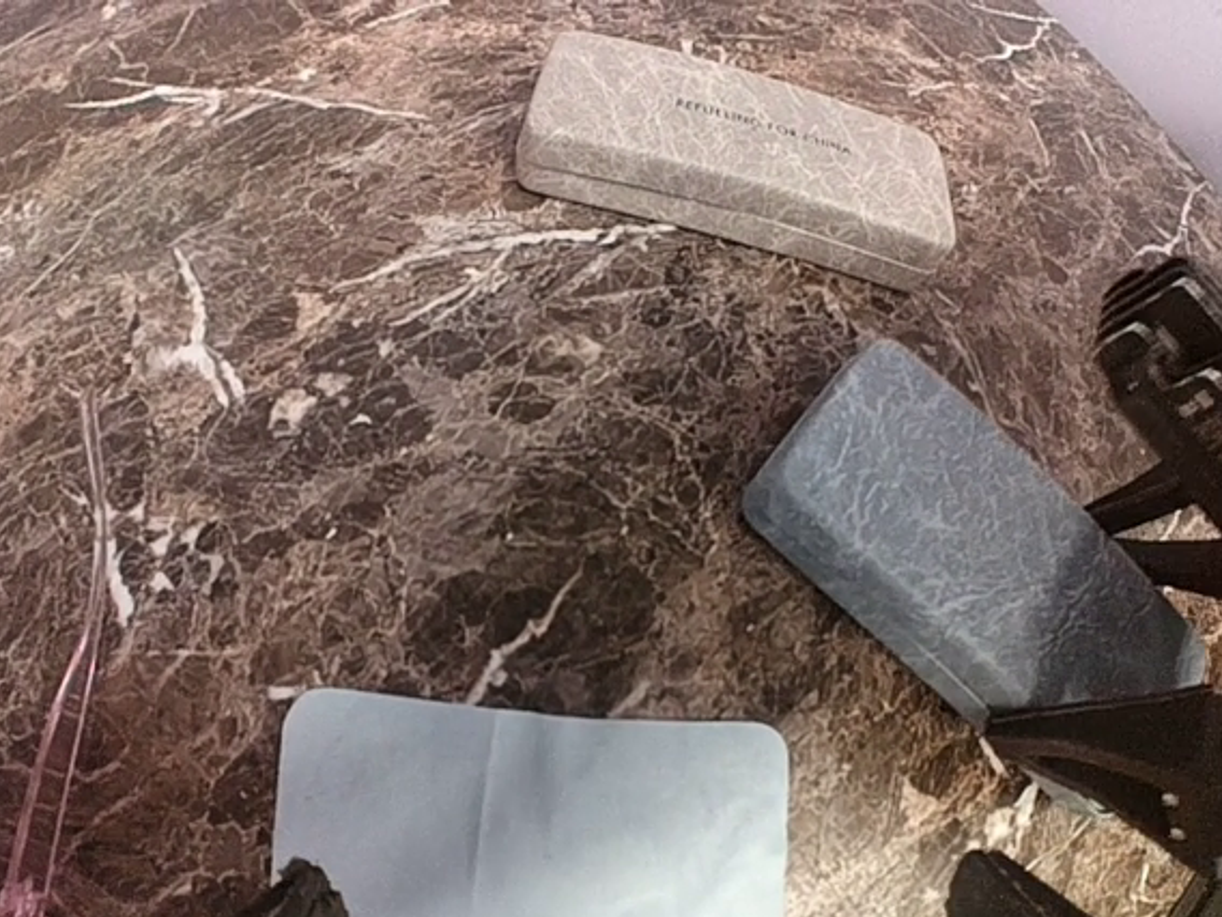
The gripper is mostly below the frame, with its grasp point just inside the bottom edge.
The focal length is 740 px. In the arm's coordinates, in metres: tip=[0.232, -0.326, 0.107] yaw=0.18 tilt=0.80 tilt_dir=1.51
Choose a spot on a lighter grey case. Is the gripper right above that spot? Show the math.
Lighter grey case: at (661, 134)
Spot straight below the gripper: (565, 850)
Error right in the picture ≈ 0.022 m
Error up in the picture ≈ 0.216 m
Picture right, in the arm's axes = (cos(yaw), sin(yaw)) = (cos(0.18), sin(0.18)) = (0.984, 0.179)
Picture up, in the arm's axes = (-sin(yaw), cos(yaw)) = (-0.179, 0.984)
Move = error right * picture right + error up * picture up = 0.022 * (0.984, 0.179) + 0.216 * (-0.179, 0.984) = (-0.017, 0.216) m
Target = tip + move = (0.232, -0.326) + (-0.017, 0.216) = (0.215, -0.110) m
Length of the move = sqrt((-0.017)^2 + 0.216^2) = 0.217 m
Lined up (within 0.02 m)? 0.217 >= 0.02, so no
